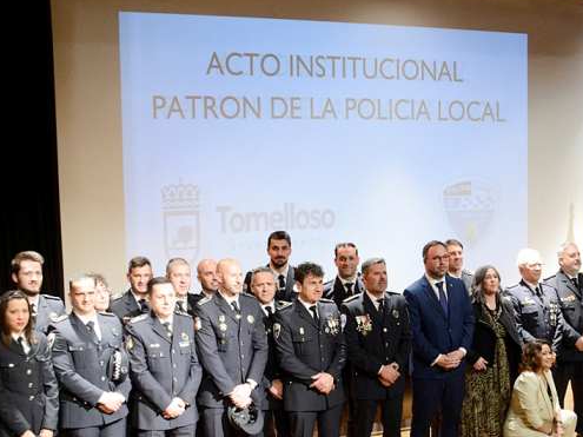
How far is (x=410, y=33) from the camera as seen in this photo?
7.07 m

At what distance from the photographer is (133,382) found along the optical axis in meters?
4.82

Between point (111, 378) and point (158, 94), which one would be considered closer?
point (111, 378)

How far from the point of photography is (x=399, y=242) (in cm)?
706

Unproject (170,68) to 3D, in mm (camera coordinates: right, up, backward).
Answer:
(-757, 938, -6468)

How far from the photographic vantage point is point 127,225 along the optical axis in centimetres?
638

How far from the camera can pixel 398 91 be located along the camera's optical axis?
7040mm

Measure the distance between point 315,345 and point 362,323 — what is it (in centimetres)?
30

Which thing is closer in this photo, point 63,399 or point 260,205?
point 63,399

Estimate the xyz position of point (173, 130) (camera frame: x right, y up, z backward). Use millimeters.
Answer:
(-739, 556, -6475)

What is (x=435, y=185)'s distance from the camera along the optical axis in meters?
7.15

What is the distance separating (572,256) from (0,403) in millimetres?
3452

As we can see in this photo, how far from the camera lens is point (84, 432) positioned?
468 centimetres

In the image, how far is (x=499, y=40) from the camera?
7372 millimetres

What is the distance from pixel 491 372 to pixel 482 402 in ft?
0.59

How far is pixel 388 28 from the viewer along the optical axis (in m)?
7.01

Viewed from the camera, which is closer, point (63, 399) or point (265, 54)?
point (63, 399)

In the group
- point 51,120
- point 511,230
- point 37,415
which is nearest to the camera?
point 37,415

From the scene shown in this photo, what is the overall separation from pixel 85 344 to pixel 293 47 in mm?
2850

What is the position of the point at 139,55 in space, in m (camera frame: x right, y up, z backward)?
(-0.94, 1.00, -6.39)

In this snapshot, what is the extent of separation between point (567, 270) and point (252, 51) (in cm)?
246

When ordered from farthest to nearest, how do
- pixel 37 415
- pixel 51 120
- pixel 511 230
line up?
pixel 511 230 > pixel 51 120 > pixel 37 415

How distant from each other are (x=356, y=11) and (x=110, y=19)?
1666 millimetres
